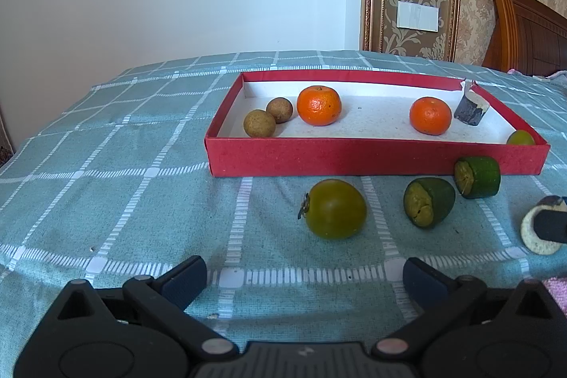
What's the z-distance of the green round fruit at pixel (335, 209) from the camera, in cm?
It's roughly 16.0 centimeters from the lens.
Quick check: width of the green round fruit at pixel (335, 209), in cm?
Something like 3.4 centimeters.
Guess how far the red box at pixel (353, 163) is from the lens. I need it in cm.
The camera is 22.0 centimeters from the red box at pixel (353, 163).
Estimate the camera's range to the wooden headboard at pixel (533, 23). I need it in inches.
Estimated at 36.0 inches.
